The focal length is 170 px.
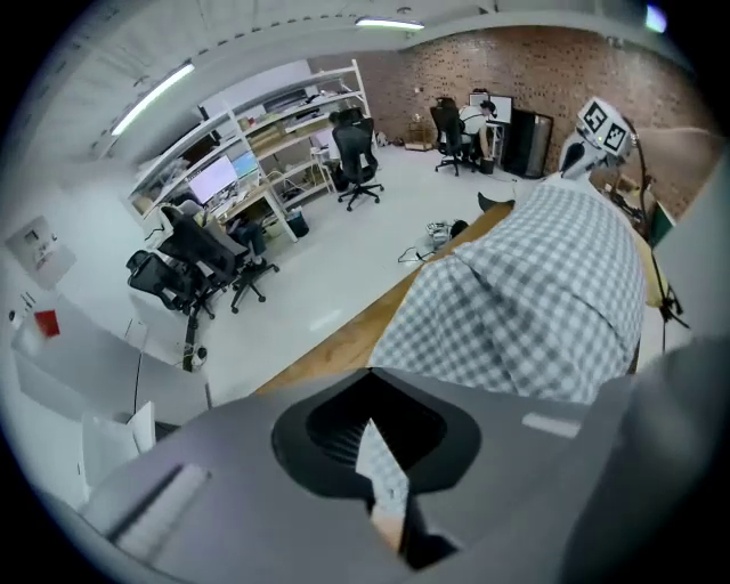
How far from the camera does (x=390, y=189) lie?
2058 millimetres

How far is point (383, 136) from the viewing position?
3.332 m

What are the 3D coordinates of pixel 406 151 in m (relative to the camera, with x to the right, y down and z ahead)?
(0.897, -2.658, 2.952)

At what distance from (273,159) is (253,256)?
88.10 inches

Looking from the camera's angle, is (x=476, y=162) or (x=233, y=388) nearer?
(x=233, y=388)

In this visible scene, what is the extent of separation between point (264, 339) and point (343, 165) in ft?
5.829

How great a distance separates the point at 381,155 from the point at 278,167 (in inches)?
80.28

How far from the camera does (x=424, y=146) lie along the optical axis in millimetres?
2705

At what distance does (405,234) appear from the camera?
1.500 m

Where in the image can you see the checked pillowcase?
(536, 298)

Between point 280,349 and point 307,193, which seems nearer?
point 280,349

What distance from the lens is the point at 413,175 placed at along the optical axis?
7.200 ft

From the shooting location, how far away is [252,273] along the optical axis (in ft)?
5.083

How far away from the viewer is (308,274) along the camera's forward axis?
1.501m

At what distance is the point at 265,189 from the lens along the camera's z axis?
4.667 feet

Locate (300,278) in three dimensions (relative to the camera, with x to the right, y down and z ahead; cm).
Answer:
(-54.2, -4.1, 149.5)

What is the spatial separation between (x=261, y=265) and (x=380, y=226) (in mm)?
1268

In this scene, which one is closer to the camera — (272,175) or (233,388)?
(233,388)
